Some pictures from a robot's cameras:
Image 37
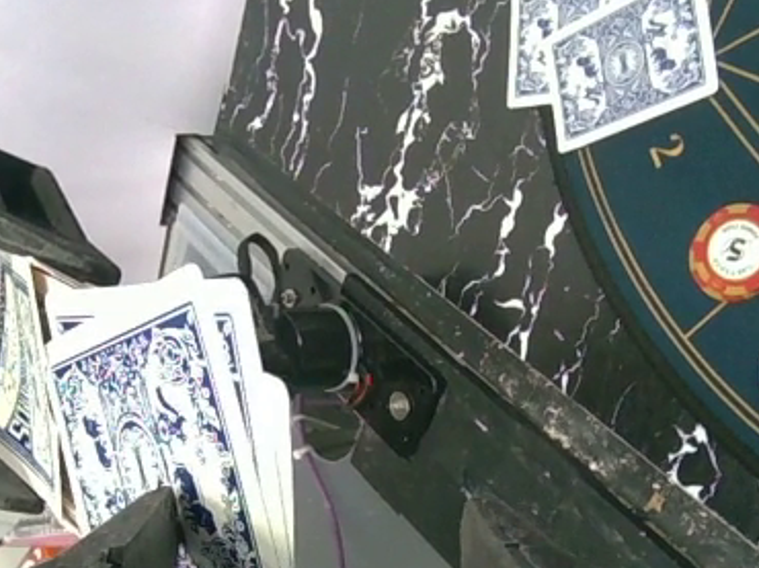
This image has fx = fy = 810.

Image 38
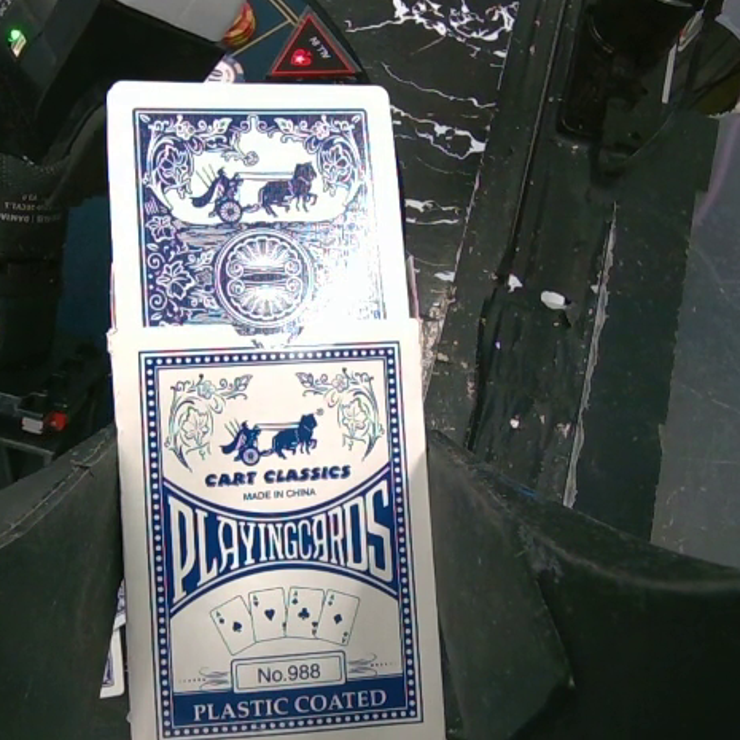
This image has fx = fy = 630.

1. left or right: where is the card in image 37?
Right.
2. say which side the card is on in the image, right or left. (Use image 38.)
Left.
